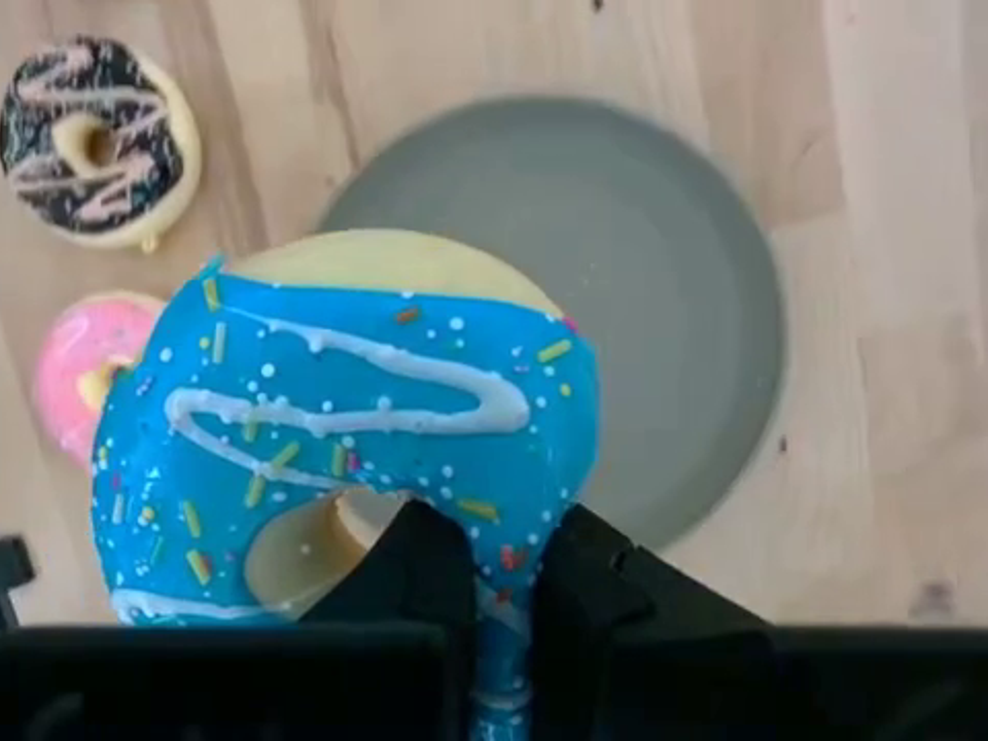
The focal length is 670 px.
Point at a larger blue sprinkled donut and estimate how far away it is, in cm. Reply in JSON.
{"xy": [342, 433], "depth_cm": 8.0}
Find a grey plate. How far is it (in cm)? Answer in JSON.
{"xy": [661, 309], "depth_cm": 27.4}
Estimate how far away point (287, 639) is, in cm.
3.5
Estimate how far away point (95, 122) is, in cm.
26.4
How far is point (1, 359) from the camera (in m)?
0.316
